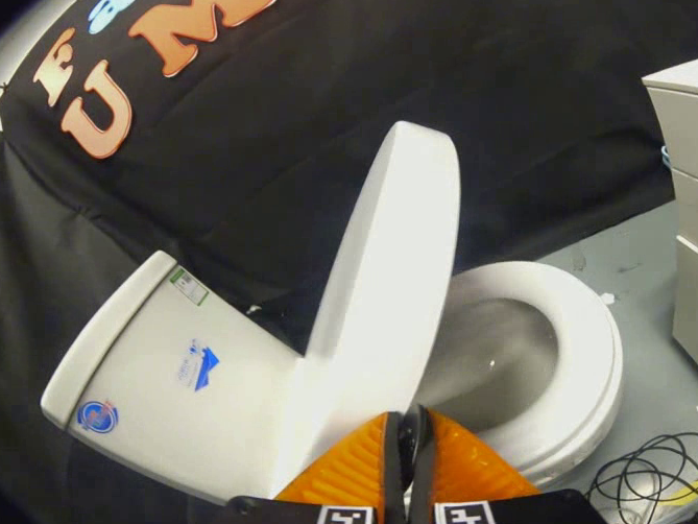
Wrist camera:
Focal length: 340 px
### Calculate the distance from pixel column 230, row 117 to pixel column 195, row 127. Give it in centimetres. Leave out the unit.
13

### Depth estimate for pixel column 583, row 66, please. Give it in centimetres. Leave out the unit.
65

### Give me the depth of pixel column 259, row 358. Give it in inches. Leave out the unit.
23

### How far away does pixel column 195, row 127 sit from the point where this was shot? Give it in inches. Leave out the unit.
36

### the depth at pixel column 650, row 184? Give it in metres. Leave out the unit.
0.79

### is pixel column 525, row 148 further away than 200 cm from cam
No

